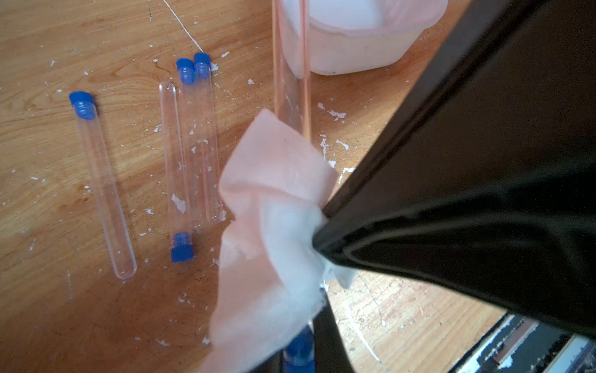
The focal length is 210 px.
Operator: In this image, is the point at (x=375, y=25) over 500 millimetres away from the camera? Return JSON.
Robot: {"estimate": false}
Operator: Say the depth of the table at pixel (x=58, y=199). Measure in mm. A rough figure will do. Return JSON.
Robot: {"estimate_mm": 184}
Operator: how far away is the point at (x=380, y=106) from the camera in this shot
Measure in mm. A rough figure will do. Return JSON.
Robot: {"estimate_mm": 240}
Operator: Depth estimate for the point at (x=165, y=158), please. Measure in mm. A rough figure will do. Return JSON.
Robot: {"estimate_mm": 200}
Operator: Camera distance of the point at (x=59, y=13)? Measure in mm. A rough figure will do. Return JSON.
Robot: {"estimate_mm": 225}
Operator: Check whether the distance from the camera to the point at (x=241, y=105) exceeds 400 millimetres. Return JSON.
Robot: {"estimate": false}
Operator: 600 millimetres: is the point at (x=368, y=77) farther than that from the camera? Return JSON.
Robot: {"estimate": false}
Operator: What's the camera's distance to the point at (x=242, y=67)? Measure in mm. A rough figure will do. Return JSON.
Robot: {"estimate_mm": 233}
